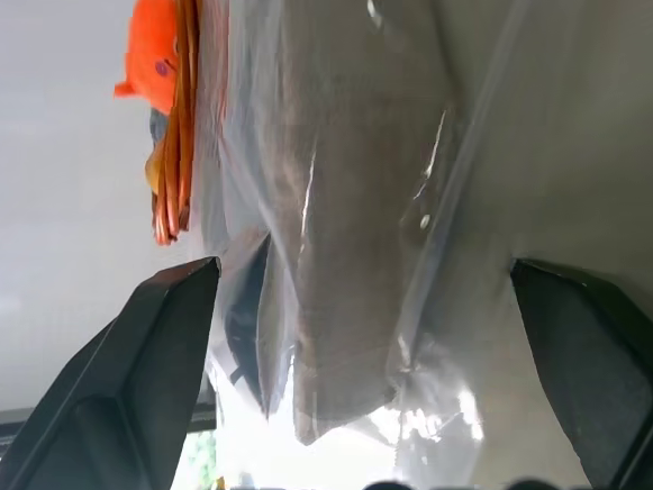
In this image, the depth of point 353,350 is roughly 10 centimeters.
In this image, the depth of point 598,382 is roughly 7 centimeters.
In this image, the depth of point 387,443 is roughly 13 centimeters.
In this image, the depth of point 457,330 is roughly 11 centimeters.
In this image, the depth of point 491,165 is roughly 9 centimeters.
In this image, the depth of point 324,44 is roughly 8 centimeters.
